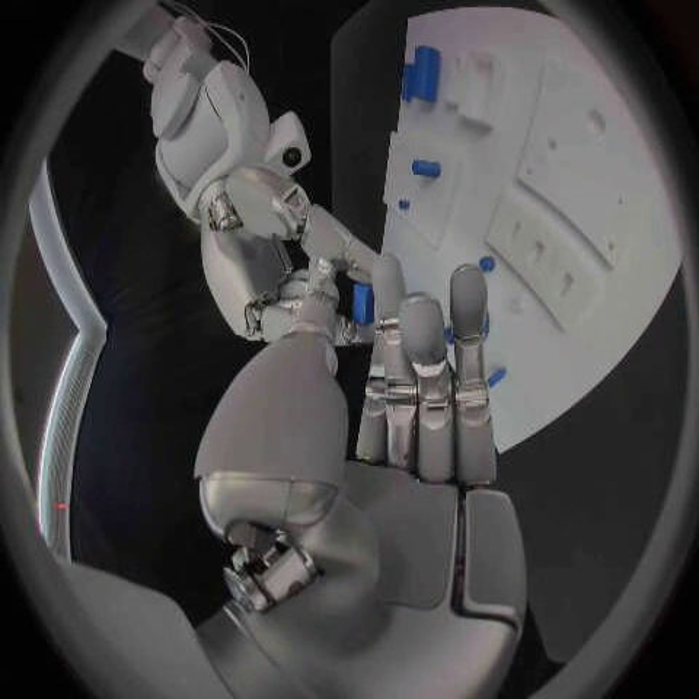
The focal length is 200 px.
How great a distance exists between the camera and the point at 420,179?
22.8 cm

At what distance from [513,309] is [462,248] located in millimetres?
89

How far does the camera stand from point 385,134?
0.890 feet

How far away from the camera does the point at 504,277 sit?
17.4cm

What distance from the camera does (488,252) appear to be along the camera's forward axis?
0.604 feet

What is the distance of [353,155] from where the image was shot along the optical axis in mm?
383

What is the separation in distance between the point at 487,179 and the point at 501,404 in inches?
8.60

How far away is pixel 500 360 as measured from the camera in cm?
20.5

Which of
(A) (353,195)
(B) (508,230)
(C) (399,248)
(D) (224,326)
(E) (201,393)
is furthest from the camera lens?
(D) (224,326)

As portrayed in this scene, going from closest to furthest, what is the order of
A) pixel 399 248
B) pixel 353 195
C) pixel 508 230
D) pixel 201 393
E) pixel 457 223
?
pixel 508 230, pixel 457 223, pixel 399 248, pixel 353 195, pixel 201 393

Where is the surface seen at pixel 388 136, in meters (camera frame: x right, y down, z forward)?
(0.061, -0.300, 0.267)

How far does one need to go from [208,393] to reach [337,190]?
2.253 ft

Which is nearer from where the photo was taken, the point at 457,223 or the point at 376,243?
the point at 457,223

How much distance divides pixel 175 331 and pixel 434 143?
1098 millimetres

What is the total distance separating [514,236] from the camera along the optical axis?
0.143 meters

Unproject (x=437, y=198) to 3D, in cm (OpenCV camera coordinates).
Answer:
(10.9, -15.6, 21.4)

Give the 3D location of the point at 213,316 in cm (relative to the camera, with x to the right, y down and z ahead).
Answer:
(-63.7, -12.0, 76.6)

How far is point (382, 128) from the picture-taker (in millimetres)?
272

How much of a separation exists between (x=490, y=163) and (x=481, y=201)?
3.7 centimetres

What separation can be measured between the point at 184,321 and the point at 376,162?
97.9 centimetres

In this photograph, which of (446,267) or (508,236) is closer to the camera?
(508,236)

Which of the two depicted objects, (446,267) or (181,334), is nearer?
(446,267)

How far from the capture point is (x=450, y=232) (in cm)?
22.6
